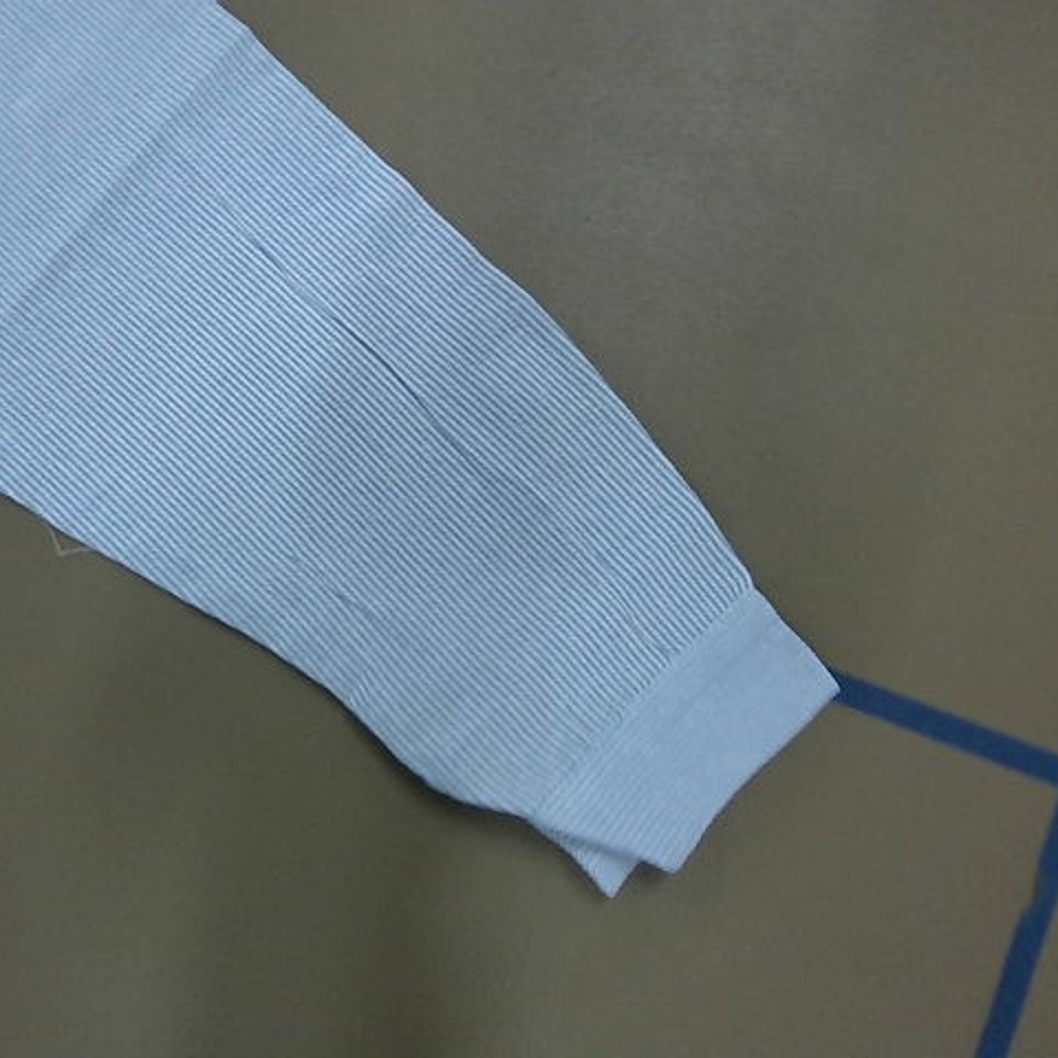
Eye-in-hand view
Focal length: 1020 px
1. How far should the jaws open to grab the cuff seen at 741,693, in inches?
1.7 inches
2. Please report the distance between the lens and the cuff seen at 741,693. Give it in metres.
0.333 metres
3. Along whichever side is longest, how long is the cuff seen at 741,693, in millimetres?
102 millimetres
